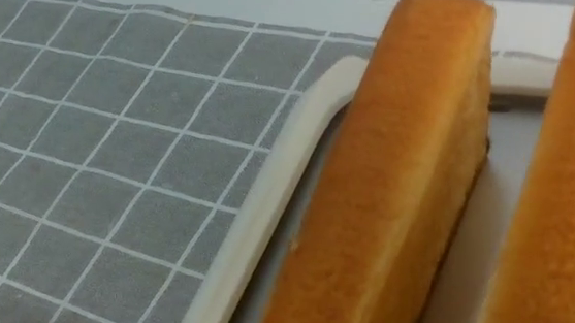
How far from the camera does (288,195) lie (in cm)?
23.7

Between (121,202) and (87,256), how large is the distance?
0.037 meters

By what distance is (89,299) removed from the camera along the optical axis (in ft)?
1.529

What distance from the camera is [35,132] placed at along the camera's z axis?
0.571 metres

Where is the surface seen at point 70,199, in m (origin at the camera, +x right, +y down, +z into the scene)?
(-0.122, 0.021, 0.520)

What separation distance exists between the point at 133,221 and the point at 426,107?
1.119 feet

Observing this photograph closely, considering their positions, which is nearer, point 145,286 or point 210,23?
point 145,286

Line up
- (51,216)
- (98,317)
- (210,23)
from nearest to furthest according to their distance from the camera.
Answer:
(98,317) → (51,216) → (210,23)

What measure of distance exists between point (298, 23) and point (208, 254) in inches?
6.42

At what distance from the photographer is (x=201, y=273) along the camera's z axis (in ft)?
1.488

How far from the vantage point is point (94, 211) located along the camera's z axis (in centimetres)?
50.7

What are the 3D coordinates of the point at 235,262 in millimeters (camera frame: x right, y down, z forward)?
(-12, 25, 227)

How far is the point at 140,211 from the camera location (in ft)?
1.627

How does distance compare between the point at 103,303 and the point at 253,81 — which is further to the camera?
the point at 253,81

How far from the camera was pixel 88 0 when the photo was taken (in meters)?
0.647

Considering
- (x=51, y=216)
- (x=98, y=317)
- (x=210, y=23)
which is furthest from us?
(x=210, y=23)

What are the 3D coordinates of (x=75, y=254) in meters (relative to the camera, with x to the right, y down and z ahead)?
(-0.113, 0.049, 0.490)

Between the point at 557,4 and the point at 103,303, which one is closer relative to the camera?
the point at 103,303

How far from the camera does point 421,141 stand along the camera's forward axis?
0.167 metres

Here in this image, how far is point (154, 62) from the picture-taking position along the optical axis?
1.895ft

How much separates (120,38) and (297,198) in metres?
0.394

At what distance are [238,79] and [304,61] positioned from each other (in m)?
0.038

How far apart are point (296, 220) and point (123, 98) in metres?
0.352
